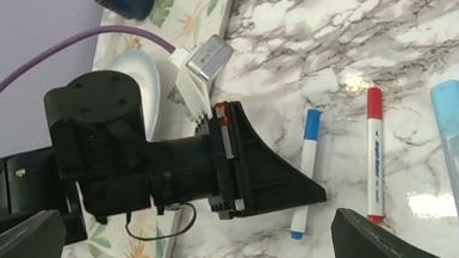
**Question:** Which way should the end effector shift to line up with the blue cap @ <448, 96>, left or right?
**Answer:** Right

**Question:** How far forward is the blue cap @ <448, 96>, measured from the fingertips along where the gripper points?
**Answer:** 18.8 centimetres

